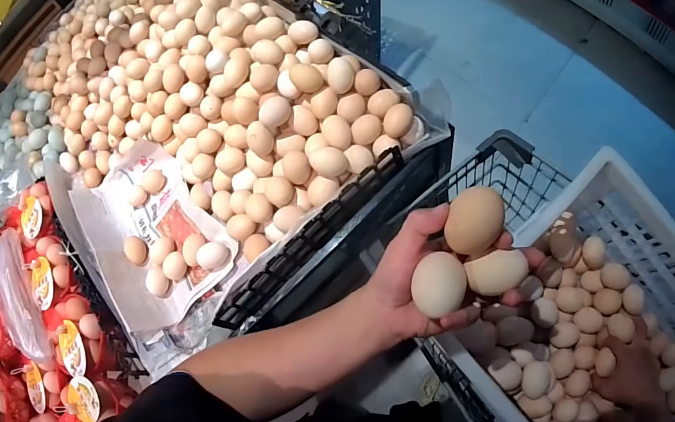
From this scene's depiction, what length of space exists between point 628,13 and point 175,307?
1830mm

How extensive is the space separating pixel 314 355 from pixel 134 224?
548 mm

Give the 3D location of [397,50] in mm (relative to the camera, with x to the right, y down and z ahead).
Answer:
(254, -678, 1563)

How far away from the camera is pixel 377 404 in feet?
3.61

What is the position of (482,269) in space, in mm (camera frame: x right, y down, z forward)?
(108, 46, 282)

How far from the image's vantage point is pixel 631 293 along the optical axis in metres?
0.50

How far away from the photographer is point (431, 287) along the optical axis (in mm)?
278

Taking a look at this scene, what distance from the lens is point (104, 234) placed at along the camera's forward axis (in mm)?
655

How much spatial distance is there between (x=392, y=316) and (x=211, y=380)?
168 millimetres

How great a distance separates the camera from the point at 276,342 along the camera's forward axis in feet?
1.04

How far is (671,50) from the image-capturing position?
111.0 centimetres

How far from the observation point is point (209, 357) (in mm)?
325

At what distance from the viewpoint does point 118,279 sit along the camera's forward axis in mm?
607

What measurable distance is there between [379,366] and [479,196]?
1.10m

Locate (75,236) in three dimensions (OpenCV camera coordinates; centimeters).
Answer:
(-49.9, 6.8, 63.5)

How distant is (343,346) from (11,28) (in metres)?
1.96

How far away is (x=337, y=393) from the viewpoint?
3.907 ft
